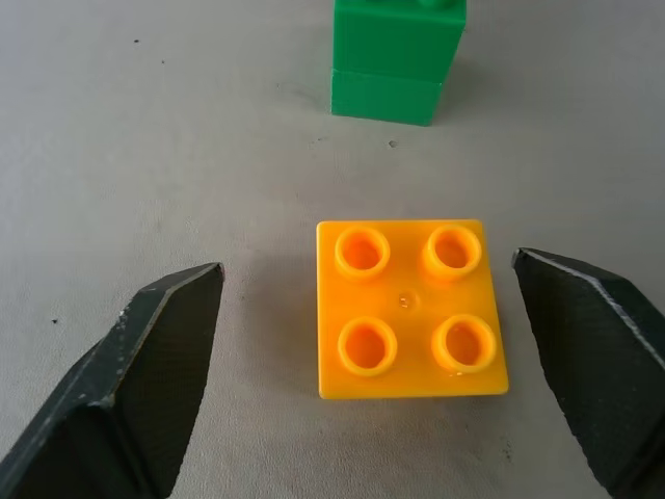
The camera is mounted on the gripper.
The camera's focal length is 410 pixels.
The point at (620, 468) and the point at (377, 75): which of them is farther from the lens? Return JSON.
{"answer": "point at (377, 75)"}
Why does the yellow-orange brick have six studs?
It doesn't; it has four studs.
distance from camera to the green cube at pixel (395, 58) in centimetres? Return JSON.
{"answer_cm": 10.7}
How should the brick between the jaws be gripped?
Center the jaws on its left and right sides and close them gently.
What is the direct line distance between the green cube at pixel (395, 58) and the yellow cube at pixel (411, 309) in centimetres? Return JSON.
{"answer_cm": 6.6}
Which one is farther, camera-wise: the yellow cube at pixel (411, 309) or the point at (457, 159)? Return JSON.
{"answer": "point at (457, 159)"}
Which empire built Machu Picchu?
The Inca Empire.
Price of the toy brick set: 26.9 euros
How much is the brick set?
The toy brick set costs 26.9 euros.
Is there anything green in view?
Yes, at the top edge.
